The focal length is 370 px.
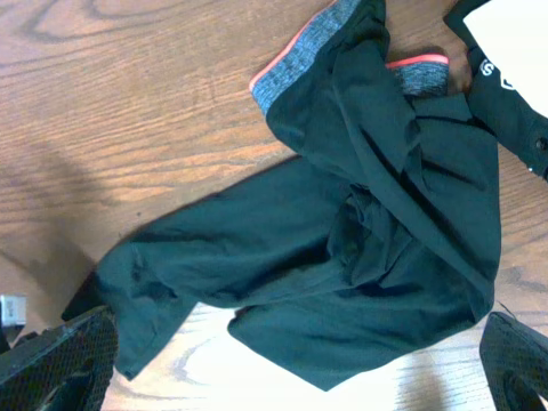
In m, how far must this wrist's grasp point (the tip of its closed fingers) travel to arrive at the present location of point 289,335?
0.351

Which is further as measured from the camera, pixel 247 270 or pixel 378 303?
pixel 247 270

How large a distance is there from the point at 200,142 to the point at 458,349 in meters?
0.378

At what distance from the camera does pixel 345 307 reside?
41.0 centimetres

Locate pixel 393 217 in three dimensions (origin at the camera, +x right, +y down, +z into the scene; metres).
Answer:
(0.124, 0.012, 0.375)

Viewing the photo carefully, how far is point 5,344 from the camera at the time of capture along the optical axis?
40.7 centimetres

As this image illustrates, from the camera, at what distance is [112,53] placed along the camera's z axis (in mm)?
470

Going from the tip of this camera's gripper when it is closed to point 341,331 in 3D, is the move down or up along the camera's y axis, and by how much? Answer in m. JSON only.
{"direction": "down", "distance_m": 0.108}

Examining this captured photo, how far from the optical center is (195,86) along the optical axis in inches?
17.62

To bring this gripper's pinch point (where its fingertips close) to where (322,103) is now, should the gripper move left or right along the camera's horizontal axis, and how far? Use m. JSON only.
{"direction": "right", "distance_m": 0.040}

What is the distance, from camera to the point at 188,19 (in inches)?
17.51

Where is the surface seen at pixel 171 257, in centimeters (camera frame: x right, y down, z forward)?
(-12.3, 6.3, 46.0)

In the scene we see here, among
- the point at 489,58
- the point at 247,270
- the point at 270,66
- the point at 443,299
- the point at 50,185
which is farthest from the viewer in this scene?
the point at 50,185

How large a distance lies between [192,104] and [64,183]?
202 millimetres

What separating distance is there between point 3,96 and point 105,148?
16.5cm

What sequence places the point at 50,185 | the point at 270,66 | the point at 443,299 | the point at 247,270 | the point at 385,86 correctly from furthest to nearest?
the point at 50,185 > the point at 247,270 > the point at 270,66 > the point at 443,299 > the point at 385,86

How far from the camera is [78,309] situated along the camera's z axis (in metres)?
0.497

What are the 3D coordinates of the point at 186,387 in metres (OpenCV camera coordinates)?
(-0.108, 0.228, 0.472)

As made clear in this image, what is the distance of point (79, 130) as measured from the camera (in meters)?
0.487

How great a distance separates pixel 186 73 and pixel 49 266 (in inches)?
12.27

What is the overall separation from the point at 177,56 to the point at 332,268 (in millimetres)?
309

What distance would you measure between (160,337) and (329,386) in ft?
0.702

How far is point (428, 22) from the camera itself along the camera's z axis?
382 millimetres

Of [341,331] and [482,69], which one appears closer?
[482,69]

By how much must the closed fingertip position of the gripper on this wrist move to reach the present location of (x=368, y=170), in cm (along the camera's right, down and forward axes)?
(8.1, -6.6, 24.2)

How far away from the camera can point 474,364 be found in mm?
390

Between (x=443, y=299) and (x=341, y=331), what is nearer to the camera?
(x=443, y=299)
